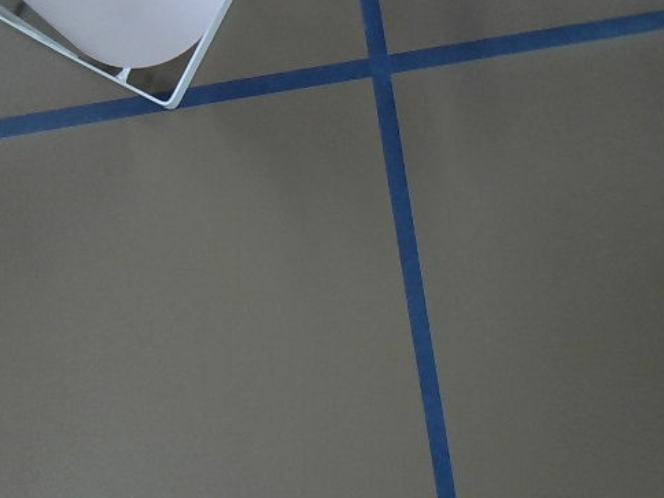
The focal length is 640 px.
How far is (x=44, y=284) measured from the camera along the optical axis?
336 mm

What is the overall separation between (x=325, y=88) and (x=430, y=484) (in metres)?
0.220

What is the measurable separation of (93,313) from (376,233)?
0.157 metres

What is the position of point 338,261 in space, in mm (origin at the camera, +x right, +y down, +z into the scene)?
(3, 7, 340)

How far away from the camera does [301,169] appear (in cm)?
33.7

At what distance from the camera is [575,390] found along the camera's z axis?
1.144 ft

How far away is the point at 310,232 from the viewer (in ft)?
1.112

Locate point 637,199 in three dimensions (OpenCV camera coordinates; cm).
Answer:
(16.1, -2.6, 34.3)

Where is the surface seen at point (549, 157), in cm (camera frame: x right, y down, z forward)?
(11.5, -4.9, 34.0)

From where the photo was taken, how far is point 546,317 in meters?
0.346

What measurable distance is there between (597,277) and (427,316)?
0.093 meters

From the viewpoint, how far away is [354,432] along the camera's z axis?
1.136 ft

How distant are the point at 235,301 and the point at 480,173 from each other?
0.147 m

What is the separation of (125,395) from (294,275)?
0.112 meters

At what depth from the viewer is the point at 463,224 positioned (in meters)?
0.341

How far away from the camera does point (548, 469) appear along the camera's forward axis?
351mm

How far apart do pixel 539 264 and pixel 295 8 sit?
0.612 ft

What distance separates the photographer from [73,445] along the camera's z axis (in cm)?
34.1
